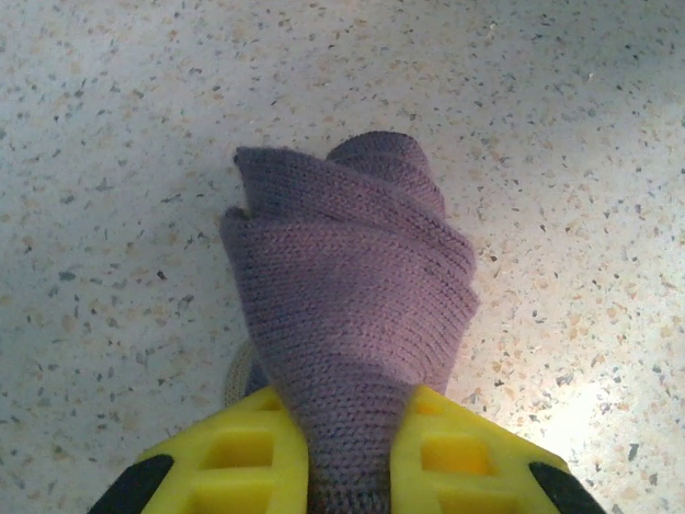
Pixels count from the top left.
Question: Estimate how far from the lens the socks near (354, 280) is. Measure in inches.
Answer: 2.9 inches

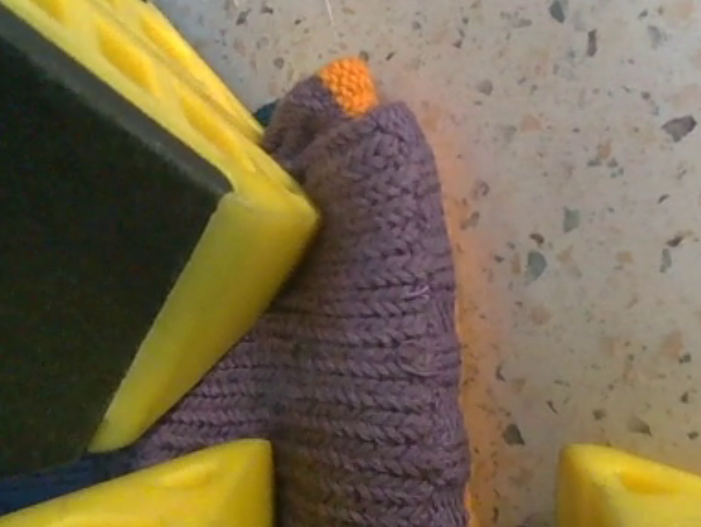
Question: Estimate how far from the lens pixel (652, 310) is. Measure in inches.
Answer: 3.4 inches

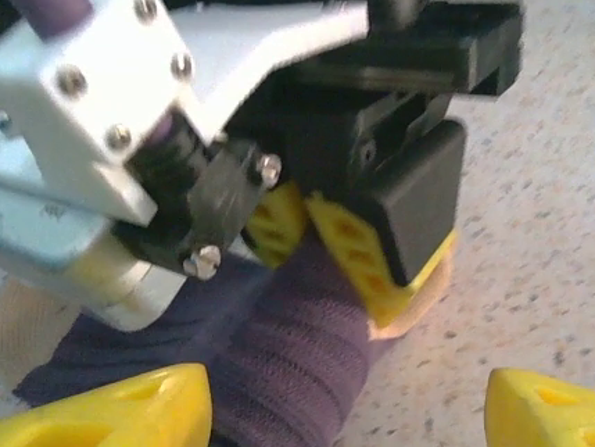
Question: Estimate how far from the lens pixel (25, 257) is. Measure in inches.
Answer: 3.3 inches

